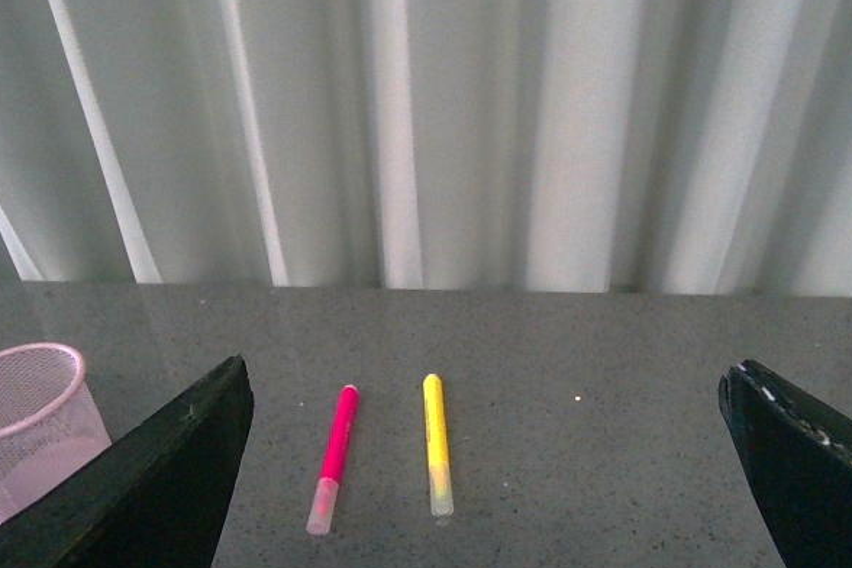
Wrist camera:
In the camera's view, would moving the gripper a little to the left bring it sideways nearer to the cup? -> yes
Which side of centre, right or left, is the only one the cup is absent from? -> right
